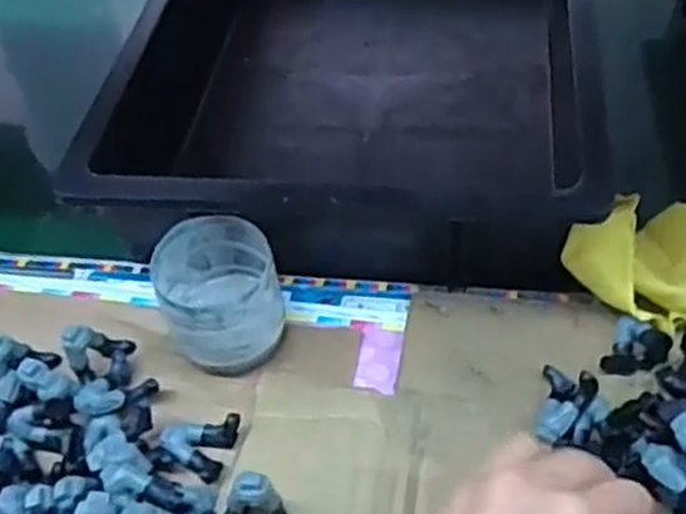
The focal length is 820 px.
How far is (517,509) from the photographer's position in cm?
30.1

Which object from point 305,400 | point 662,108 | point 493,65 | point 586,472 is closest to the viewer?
point 586,472

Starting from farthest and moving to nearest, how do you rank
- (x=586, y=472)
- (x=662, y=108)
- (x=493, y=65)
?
(x=662, y=108), (x=493, y=65), (x=586, y=472)

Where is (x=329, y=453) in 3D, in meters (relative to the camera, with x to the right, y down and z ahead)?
(-0.006, 0.101, 0.427)

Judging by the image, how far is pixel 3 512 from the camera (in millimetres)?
405

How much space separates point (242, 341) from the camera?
451mm

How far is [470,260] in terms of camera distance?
1.534 ft

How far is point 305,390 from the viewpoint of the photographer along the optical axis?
1.502 ft

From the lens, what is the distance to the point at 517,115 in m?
0.603

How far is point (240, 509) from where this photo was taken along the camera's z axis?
398 mm

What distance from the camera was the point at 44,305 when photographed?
0.514 m

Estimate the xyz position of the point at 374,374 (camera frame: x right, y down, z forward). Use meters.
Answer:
(0.019, 0.066, 0.461)

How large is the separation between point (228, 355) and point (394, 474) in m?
0.114

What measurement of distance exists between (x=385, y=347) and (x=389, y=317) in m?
0.022

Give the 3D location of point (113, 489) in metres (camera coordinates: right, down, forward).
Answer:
(-0.108, 0.111, 0.400)

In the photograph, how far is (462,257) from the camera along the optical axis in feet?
1.544

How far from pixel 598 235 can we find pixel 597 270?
20mm

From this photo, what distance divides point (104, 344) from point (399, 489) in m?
0.188

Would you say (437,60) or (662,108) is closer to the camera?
(437,60)

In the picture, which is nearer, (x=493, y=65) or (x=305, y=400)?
(x=305, y=400)

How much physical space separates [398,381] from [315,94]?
27.6 cm

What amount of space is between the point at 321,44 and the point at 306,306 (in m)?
0.275
